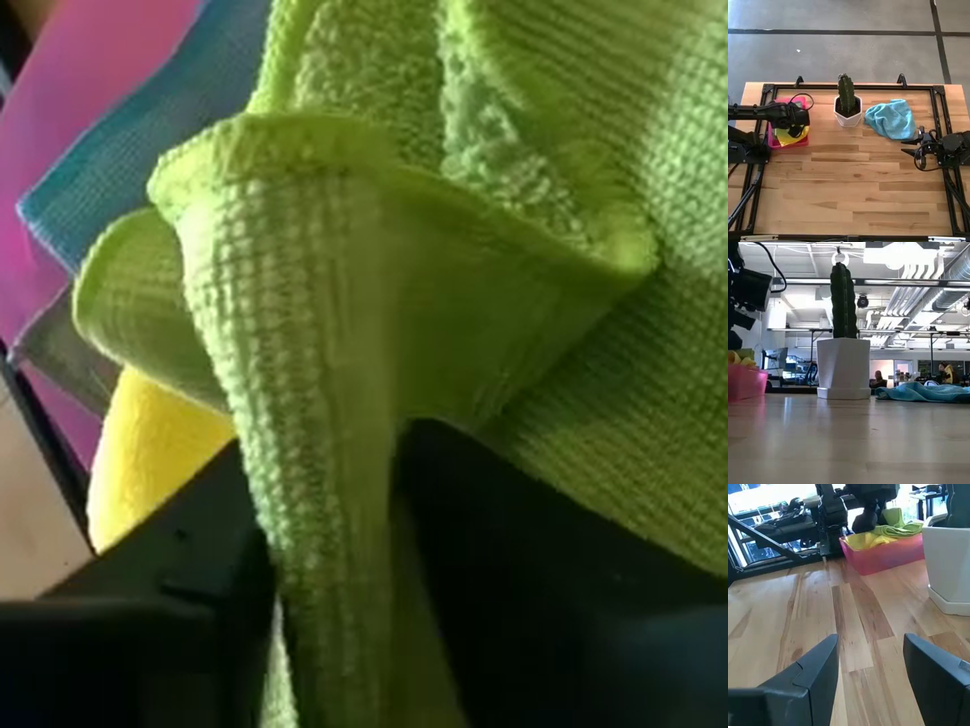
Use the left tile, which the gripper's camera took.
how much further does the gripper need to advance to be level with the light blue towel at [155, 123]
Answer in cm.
8.3 cm
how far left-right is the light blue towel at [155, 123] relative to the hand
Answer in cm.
left 4.3 cm
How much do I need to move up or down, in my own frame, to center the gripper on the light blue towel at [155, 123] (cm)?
up 4.2 cm
